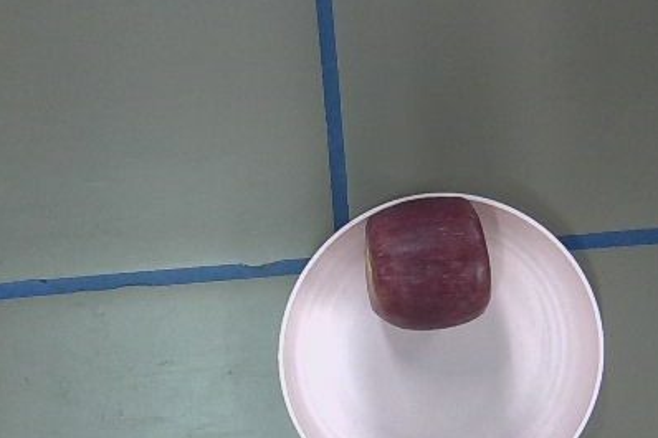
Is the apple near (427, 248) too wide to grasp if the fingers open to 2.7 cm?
Yes
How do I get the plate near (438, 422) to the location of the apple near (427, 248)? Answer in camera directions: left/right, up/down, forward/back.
1.6 cm left / 10.5 cm up / 9.1 cm back
